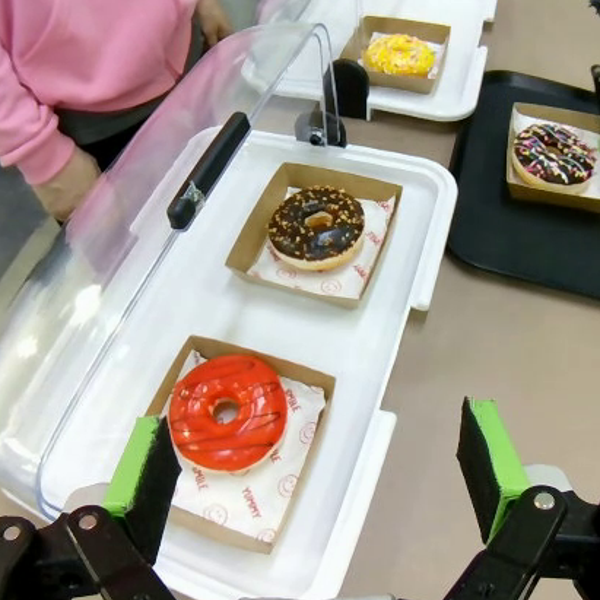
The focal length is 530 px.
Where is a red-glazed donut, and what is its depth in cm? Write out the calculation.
Location: (237, 378)
Endpoints: (168, 413), (285, 413)
Span in the image = 285 − 168 = 117 px
True span ≈ 9.1 cm
Distance = focal length × true span ÷ span in the image = 530 × 9.1 ÷ 117 = 41.2 cm
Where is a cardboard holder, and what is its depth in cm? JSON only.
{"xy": [292, 174], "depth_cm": 54.3}
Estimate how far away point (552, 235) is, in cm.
49.7
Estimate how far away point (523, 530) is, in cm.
8.6
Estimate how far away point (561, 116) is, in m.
0.571
